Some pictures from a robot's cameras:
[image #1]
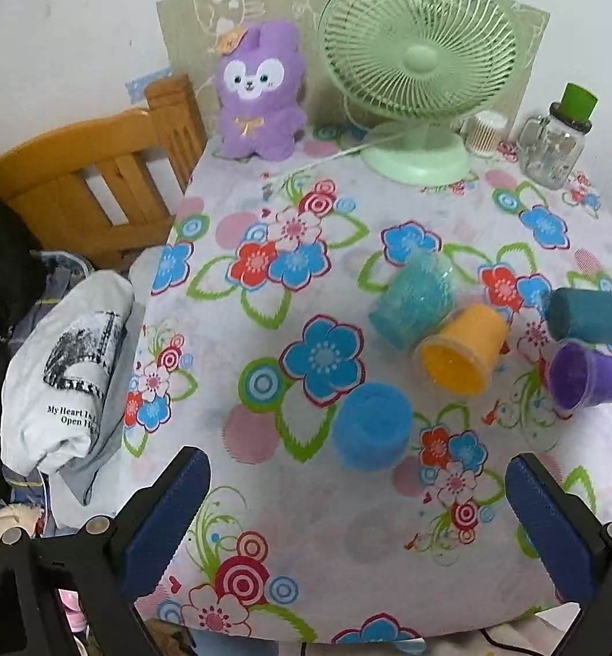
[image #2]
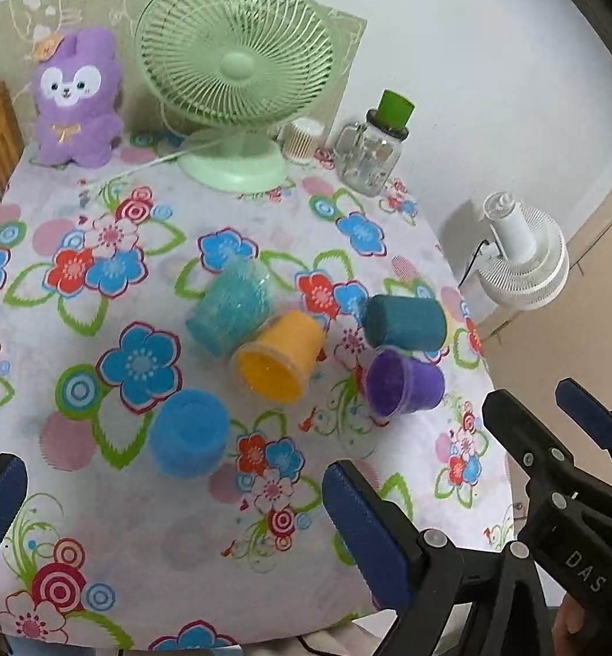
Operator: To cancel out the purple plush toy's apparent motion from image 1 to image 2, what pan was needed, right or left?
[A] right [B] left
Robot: [B]
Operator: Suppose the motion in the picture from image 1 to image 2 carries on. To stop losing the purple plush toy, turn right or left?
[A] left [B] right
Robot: [A]
